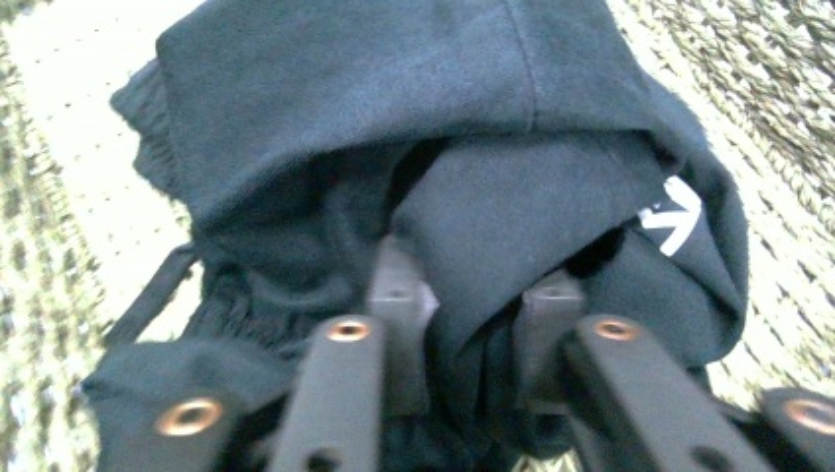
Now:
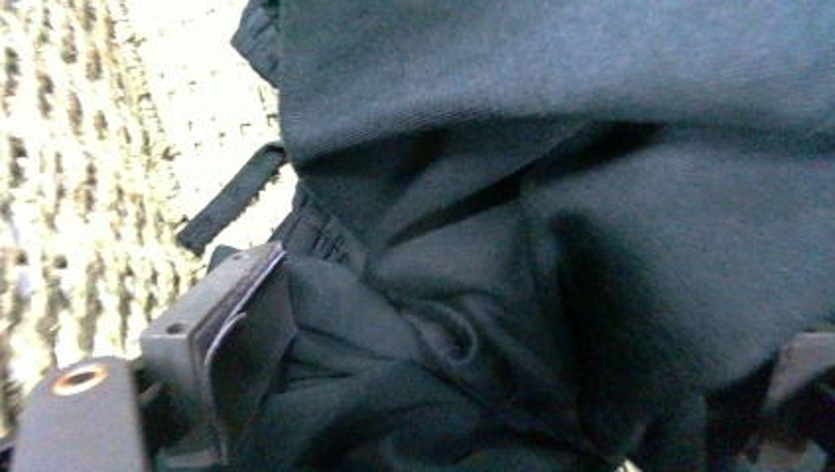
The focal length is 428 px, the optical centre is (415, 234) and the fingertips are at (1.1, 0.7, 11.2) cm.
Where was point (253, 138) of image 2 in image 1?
[165, 241]
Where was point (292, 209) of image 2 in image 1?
[201, 301]
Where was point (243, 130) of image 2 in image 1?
[156, 235]
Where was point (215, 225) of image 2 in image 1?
[138, 323]
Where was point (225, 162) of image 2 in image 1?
[143, 265]
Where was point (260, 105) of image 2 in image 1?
[170, 210]
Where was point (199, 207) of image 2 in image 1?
[123, 309]
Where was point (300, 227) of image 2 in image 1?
[208, 316]
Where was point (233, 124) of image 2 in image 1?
[147, 231]
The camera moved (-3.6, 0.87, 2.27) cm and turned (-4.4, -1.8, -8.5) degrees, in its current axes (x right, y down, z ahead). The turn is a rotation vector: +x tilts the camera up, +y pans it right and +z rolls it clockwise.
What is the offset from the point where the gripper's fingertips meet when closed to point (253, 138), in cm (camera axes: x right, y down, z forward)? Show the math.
Match in image 1: (165, 241)
Lens distortion: small
With the camera's turn undone = (165, 241) rotated by (4.4, 1.8, 8.5) degrees = (186, 173)
Parallax in x = 186 - 253 = -67 px
Pixels from centre = 186 - 415 = -229 px
Depth = (focal length × move right - pixels from centre × move ahead) / parallax = (428 × (-3.6) - (-229) × 2.27) / (-67) = (-1540.8 - (-519.83)) / (-67) = -1020.97 / (-67) = 15.2 cm
Right of the camera = (x - centre x) × depth / focal length = (253 - 415) × 15.2 / 428 = -5.8 cm
Down from the camera = (y - centre y) × depth / focal length = (138 - 234) × 15.2 / 428 = -3.4 cm
Offset = (right, down, depth) - fingertips = (-5.8, -3.4, 15.2) - (1.1, 0.7, 11.2) = (-6.9, -4.1, 4.0) cm
Between the fingers? no
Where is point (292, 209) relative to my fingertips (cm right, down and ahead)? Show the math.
Match in image 1: (201, 301)
Lens distortion: small
With the camera's turn undone = (201, 301) rotated by (4.4, 1.8, 8.5) degrees = (214, 236)
Parallax in x = 214 - 292 = -78 px
Pixels from centre = 214 - 415 = -201 px
Depth = (focal length × move right - pixels from centre × move ahead) / parallax = (428 × (-3.6) - (-201) × 2.27) / (-78) = (-1540.8 - (-456.27)) / (-78) = -1084.53 / (-78) = 13.9 cm
Right of the camera = (x - centre x) × depth / focal length = (292 - 415) × 13.9 / 428 = -4.0 cm
Down from the camera = (y - centre y) × depth / focal length = (209 - 234) × 13.9 / 428 = -0.8 cm
Offset = (right, down, depth) - fingertips = (-4.0, -0.8, 13.9) - (1.1, 0.7, 11.2) = (-5.1, -1.5, 2.7) cm
Between the fingers? no
